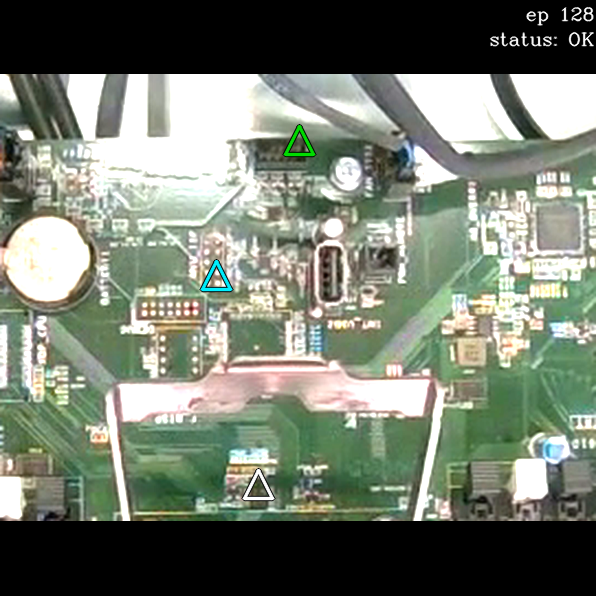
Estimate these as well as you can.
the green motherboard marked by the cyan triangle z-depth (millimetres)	210
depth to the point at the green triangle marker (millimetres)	216
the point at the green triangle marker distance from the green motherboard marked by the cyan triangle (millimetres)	38
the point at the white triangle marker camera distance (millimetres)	202
